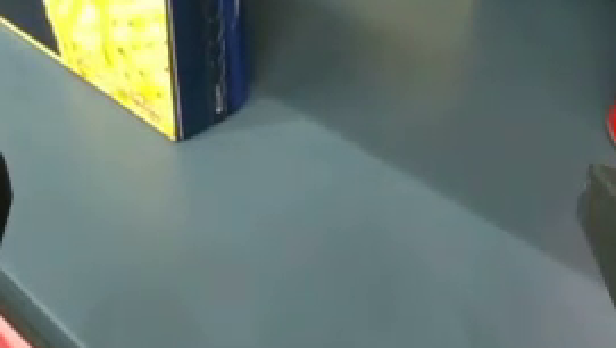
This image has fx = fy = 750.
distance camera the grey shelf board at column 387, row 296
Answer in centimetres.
23.2 cm.
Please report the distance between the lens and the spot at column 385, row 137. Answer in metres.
0.285 m.
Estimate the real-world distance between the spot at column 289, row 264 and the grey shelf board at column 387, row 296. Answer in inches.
1.3 in.
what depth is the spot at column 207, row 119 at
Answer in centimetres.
28.1 cm.
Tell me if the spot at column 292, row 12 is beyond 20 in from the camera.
No.
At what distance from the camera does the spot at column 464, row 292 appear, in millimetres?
235 mm.
